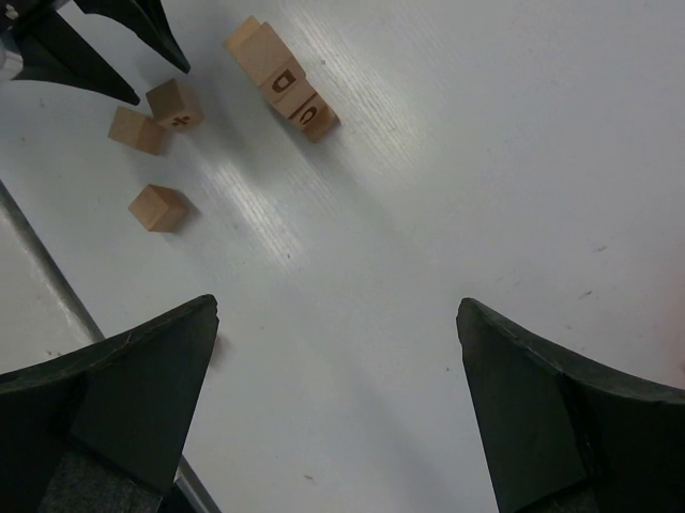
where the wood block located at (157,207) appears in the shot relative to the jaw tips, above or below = above
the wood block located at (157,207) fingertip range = 26.6 centimeters
